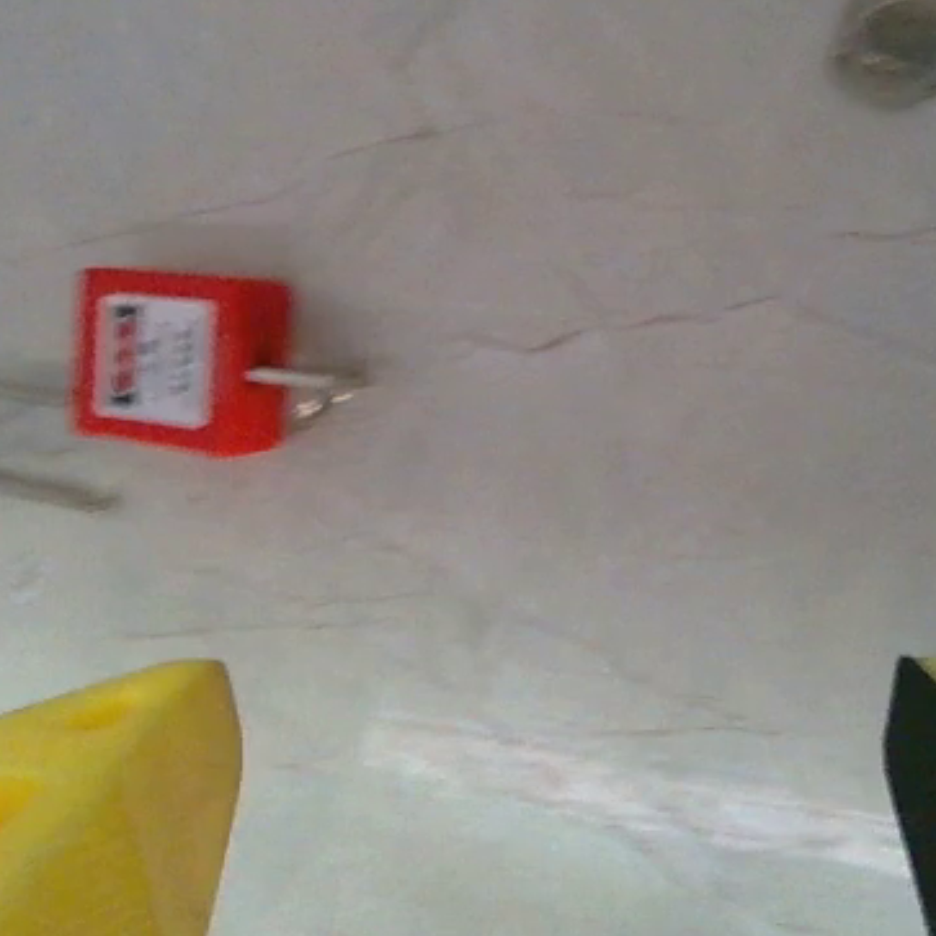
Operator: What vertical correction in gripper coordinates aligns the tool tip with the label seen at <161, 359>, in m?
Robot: 0.031 m down.
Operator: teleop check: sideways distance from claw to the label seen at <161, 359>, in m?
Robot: 0.086 m to the left.
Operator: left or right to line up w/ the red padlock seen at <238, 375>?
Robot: Left.
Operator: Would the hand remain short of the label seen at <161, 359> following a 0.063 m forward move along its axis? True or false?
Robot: True.
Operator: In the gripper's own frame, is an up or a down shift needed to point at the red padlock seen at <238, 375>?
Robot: Down.
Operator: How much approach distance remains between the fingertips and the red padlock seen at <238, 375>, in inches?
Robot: Roughly 4.8 in.
